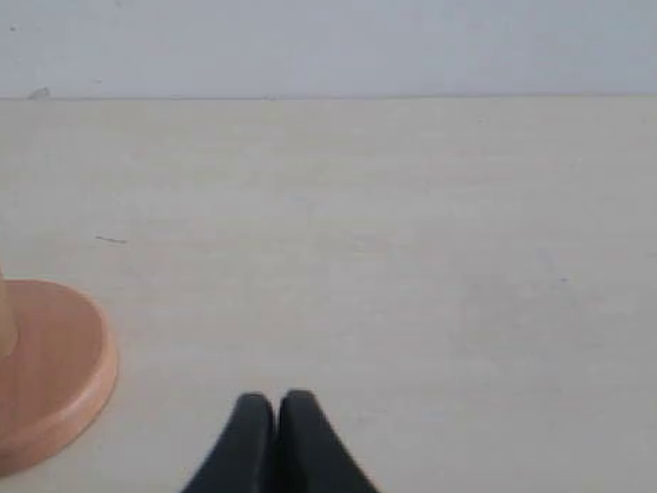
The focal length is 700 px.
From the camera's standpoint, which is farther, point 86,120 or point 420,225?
point 86,120

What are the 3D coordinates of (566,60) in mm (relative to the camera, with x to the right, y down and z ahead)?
(212, -167, 654)

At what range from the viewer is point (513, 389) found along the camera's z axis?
0.36m

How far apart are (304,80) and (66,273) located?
31.5cm

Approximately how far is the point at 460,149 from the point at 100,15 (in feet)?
1.09

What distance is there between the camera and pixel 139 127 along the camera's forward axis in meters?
0.61

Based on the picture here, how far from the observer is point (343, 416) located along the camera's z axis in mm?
343

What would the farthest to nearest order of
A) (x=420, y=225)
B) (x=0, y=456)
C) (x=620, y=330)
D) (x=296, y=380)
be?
(x=420, y=225), (x=620, y=330), (x=296, y=380), (x=0, y=456)

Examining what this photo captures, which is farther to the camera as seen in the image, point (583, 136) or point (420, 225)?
point (583, 136)

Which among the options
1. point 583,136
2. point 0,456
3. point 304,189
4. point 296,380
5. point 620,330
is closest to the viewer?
point 0,456

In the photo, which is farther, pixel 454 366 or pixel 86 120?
pixel 86 120

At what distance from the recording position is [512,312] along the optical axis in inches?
16.22

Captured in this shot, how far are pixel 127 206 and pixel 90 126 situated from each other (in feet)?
0.49

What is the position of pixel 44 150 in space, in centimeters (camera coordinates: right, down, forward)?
(-23.4, -7.9, 57.2)

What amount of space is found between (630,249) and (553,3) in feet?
0.86

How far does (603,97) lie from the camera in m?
0.67

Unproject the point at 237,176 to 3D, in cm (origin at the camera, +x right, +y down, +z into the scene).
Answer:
(-7.0, -5.4, 54.0)

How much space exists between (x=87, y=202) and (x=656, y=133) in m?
0.46

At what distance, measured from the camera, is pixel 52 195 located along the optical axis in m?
0.51

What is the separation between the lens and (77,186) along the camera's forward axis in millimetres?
523

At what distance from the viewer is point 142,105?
2.134ft

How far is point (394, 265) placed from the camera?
0.45m

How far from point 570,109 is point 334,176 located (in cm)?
24.7
